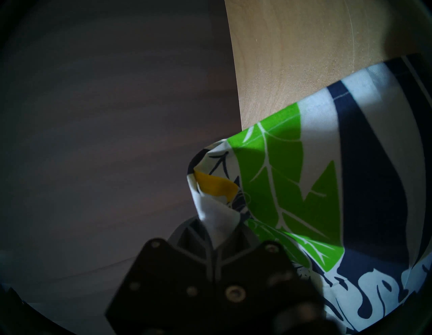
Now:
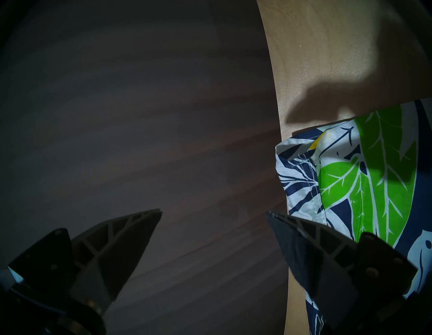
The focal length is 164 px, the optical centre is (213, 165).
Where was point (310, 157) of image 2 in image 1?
moved
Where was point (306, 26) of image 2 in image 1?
[262, 19]
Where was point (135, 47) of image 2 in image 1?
[127, 38]
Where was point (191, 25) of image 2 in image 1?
[185, 17]
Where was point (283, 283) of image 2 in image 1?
hidden
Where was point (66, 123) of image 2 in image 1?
[58, 111]
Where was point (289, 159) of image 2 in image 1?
moved
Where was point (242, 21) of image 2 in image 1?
hidden
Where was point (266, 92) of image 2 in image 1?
hidden
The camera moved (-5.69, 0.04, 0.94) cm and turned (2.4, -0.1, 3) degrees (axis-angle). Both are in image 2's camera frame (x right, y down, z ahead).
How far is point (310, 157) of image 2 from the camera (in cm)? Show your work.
Same point in image 1: it moved, so can't triangulate
Estimated depth ≈ 16.4 cm
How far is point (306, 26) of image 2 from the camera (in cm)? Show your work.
Same point in image 1: (262, 19)
Lens distortion: too large to triangulate
Estimated depth ≈ 14.6 cm
